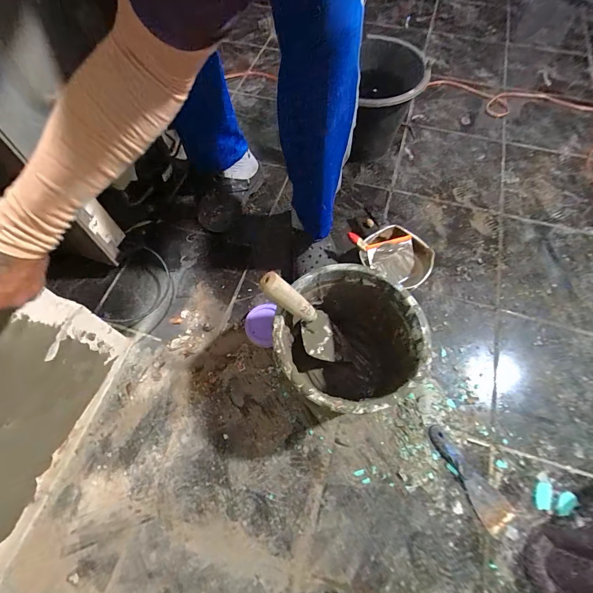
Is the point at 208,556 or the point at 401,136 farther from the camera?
the point at 401,136

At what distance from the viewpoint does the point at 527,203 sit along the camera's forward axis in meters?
0.956

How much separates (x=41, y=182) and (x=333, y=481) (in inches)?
25.30

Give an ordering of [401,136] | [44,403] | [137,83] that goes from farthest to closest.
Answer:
[401,136]
[44,403]
[137,83]

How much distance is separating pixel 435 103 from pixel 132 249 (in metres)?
1.089

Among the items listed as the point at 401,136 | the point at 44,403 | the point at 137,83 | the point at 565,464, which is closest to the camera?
the point at 137,83

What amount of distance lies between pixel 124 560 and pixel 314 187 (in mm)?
750

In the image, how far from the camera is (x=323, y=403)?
1.605 ft

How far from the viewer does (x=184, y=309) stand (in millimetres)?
794

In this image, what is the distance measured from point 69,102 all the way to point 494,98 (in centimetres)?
133.3

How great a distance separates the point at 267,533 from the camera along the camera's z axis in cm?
59.9

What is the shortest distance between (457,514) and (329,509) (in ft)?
0.763

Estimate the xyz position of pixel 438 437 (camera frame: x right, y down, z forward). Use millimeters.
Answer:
(278, 276, 648)

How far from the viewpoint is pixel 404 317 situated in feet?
1.916

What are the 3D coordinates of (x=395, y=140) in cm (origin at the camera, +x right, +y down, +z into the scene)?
(31.2, -49.2, 104.1)

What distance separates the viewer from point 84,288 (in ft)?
2.593

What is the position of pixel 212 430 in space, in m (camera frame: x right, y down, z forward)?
(-0.172, 0.273, 0.675)

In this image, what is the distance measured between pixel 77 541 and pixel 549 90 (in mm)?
1843

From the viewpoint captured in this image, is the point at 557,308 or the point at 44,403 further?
the point at 557,308

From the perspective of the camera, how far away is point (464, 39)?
129.2cm

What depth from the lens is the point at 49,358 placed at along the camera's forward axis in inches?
21.38

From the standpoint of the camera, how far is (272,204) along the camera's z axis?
37.20 inches

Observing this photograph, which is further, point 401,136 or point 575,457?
point 401,136
